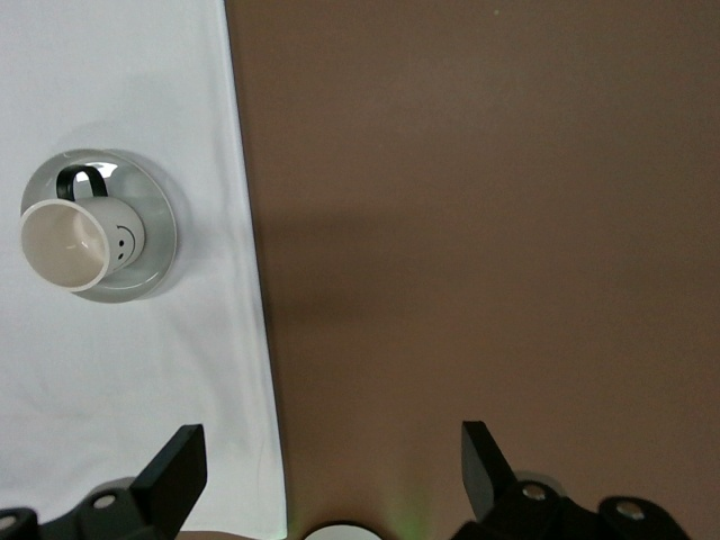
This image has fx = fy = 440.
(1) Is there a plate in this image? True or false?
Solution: True
